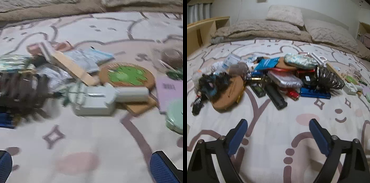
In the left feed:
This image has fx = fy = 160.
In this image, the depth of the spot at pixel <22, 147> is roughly 18 centimetres.
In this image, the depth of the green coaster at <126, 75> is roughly 27 centimetres.
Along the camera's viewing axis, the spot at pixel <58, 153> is 17 centimetres out.
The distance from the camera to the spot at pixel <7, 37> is 56 centimetres.
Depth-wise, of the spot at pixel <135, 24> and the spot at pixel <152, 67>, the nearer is the spot at pixel <152, 67>.
